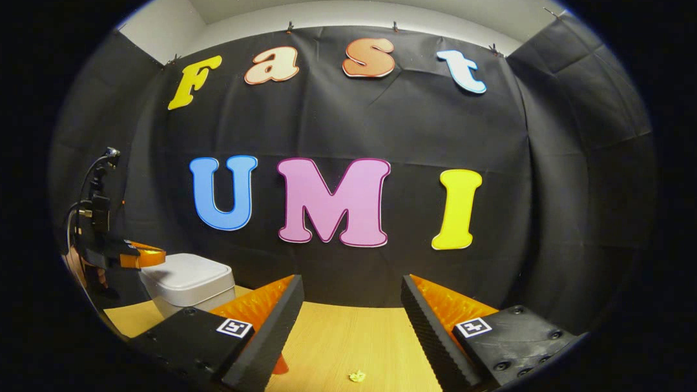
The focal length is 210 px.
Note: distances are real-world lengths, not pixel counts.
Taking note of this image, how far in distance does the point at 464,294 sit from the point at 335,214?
24.16 inches

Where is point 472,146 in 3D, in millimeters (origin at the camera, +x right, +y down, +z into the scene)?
(410, -182, 568)

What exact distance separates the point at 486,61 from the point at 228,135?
1.124m

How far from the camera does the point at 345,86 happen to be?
588 millimetres

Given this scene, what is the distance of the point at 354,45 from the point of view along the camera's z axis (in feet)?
1.901

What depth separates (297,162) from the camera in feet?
1.975

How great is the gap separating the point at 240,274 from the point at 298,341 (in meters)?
0.411

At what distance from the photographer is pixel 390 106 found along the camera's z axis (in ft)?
1.903

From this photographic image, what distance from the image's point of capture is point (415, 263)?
0.618m

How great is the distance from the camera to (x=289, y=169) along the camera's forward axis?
606mm

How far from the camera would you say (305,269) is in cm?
65.2

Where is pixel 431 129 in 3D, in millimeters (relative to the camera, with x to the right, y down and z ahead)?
(262, -235, 574)

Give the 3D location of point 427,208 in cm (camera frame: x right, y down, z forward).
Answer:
(24.3, 4.4, 59.4)

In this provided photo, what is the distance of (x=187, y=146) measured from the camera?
611mm

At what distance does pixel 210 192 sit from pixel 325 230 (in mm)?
466

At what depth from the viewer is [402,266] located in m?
0.622

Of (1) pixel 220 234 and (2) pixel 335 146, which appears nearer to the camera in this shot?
(2) pixel 335 146

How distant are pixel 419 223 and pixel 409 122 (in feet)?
1.165

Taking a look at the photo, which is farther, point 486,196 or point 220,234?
point 220,234

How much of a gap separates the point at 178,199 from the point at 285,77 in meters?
0.699
